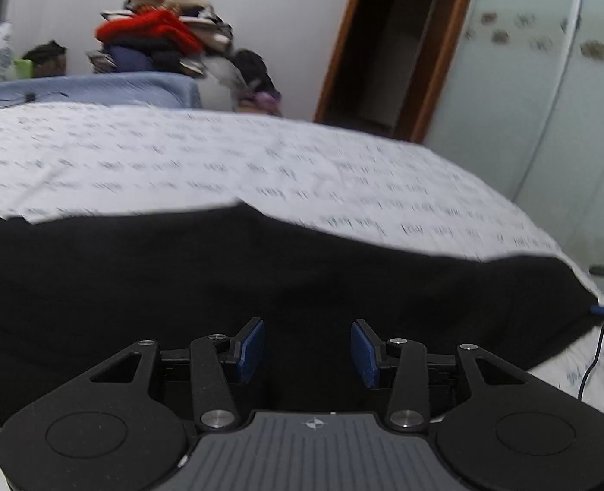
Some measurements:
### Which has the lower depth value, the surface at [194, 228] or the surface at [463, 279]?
the surface at [194, 228]

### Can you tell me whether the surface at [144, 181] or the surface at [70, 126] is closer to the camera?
the surface at [144, 181]

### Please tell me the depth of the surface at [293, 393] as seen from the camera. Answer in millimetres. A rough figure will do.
~172 mm

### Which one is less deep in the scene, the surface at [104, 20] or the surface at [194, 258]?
the surface at [194, 258]

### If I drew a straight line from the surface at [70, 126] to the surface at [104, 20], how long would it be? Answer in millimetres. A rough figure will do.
~2360 mm

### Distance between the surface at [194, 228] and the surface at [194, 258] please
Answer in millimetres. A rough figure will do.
~34 mm

